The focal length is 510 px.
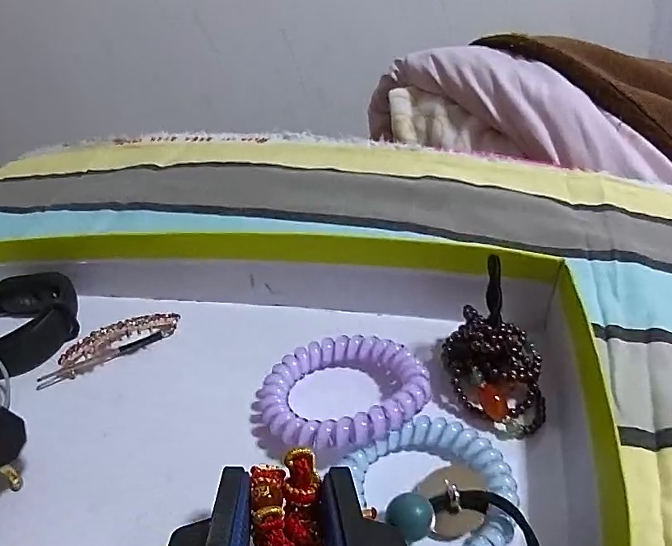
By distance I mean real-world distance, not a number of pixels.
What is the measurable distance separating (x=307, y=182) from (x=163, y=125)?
102.4cm

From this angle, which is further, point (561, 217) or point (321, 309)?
point (561, 217)

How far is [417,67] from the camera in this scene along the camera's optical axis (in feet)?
1.887

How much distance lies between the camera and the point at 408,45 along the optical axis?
1.203 meters

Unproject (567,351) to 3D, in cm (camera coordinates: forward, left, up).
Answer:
(15.2, -7.6, -2.3)

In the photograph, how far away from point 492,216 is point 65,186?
0.934ft

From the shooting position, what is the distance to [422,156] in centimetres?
30.8

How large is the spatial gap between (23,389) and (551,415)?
0.198m

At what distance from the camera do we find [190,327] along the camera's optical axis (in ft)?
0.642

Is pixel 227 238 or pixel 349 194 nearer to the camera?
pixel 227 238

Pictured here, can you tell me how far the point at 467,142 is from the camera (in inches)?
20.18

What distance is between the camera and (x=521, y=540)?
11.8 cm

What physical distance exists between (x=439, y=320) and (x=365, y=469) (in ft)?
0.240

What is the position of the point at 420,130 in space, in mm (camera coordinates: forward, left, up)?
(559, -97, 164)

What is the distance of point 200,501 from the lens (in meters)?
0.134

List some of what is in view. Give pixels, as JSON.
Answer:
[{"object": "dark bead bracelet", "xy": [494, 371]}, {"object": "blue coil tie", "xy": [506, 479]}, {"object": "purple coil tie", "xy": [342, 391]}, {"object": "red knotted cord bracelet", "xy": [285, 503]}]

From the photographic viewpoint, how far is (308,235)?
189mm

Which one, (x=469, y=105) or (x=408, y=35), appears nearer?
(x=469, y=105)
